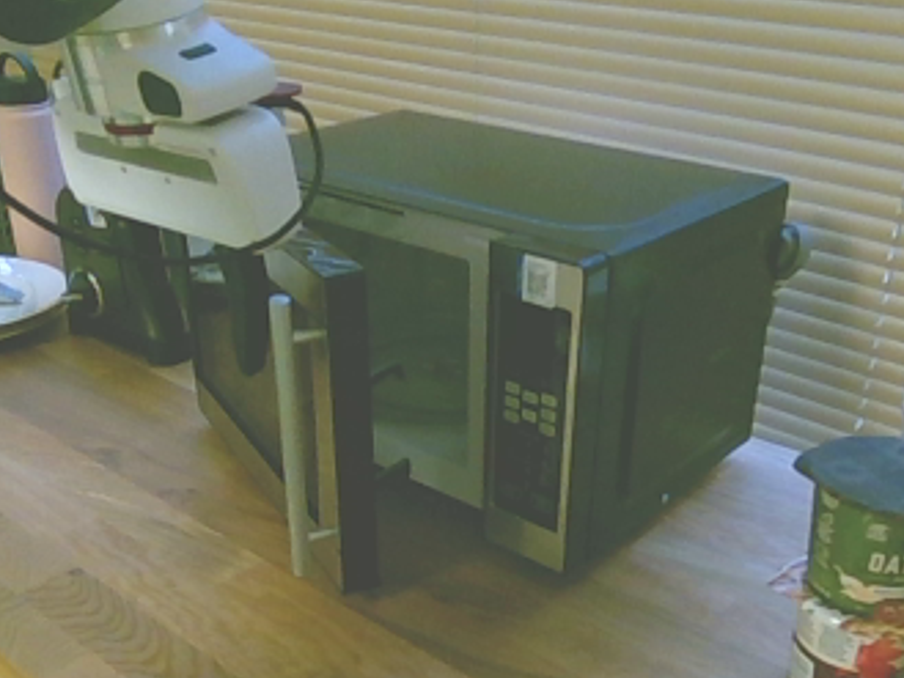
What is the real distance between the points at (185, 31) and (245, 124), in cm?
6.3
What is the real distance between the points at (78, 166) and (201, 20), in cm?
14.9
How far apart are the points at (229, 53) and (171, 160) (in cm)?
7.4
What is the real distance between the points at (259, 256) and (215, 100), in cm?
11.1
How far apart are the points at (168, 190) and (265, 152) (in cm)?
8.2
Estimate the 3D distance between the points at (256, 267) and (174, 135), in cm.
9.7
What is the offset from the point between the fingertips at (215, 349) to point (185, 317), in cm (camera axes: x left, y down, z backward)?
2.6, -2.6, -2.1
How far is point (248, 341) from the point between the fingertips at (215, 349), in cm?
5.8
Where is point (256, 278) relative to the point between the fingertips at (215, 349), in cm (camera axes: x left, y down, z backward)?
-4.0, -3.6, 6.9
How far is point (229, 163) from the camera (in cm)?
59.8
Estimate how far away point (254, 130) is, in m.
0.61
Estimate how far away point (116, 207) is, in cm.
70.9
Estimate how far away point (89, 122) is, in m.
0.68
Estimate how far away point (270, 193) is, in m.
0.62
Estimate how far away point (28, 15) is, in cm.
51.5
